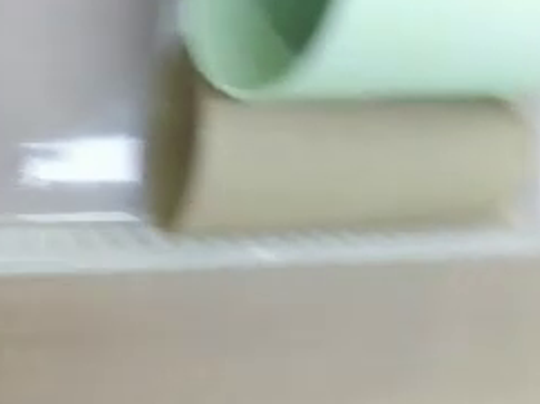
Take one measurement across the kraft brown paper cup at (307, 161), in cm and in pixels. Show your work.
Actual size ~ 17.5 cm
Endpoints: (147, 138), (516, 192)
Apparent size = sqrt((516 - 147)**2 + (192 - 138)**2) = 373 px
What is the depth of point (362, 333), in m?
0.414
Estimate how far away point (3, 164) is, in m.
0.362
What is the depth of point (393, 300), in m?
0.417
